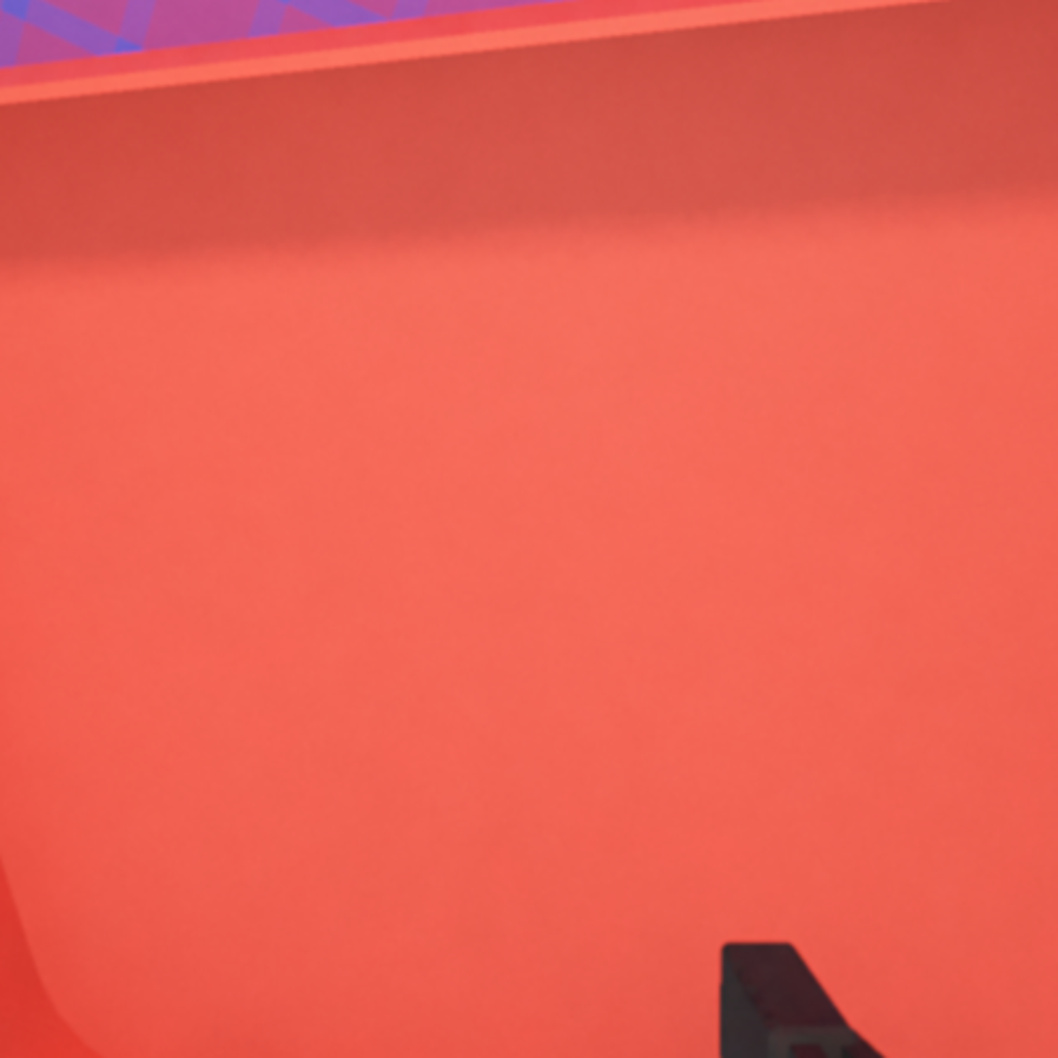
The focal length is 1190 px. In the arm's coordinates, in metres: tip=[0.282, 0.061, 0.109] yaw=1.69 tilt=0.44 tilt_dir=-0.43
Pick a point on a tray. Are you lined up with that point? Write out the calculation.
Tray: at (514, 524)
Going straight down, the gripper lands at: (485, 482)
Offset right in the image ≈ 0.006 m
Offset up in the image ≈ -0.008 m
Image right, in the arm's axes = (cos(yaw), sin(yaw)) = (cos(1.69), sin(1.69)) = (-0.119, 0.993)
Image up, in the arm's axes = (-sin(yaw), cos(yaw)) = (-0.993, -0.119)
Move = offset right × image right + offset up × image up = 0.006 × (-0.119, 0.993) + (-0.008) × (-0.993, -0.119) = (0.007, 0.007) m
New position = tip + move = (0.282, 0.061) + (0.007, 0.007) = (0.289, 0.068) m
Length of the move = √(0.007² + 0.007²) = 0.010 m
Lined up (within 0.02 m)? 0.010 < 0.02, so yes
